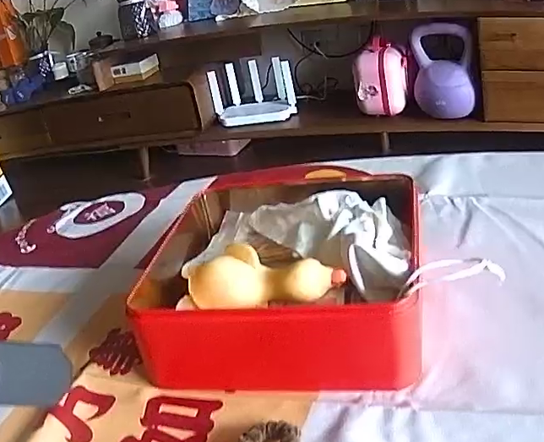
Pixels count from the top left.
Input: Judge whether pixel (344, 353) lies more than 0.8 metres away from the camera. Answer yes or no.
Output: No.
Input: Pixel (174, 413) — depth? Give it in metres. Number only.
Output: 0.36
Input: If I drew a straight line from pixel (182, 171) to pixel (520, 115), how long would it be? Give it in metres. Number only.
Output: 1.08
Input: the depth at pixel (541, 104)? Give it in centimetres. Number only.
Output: 152
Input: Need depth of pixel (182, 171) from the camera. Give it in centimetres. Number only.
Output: 206
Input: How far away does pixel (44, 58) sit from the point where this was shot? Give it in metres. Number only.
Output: 2.18
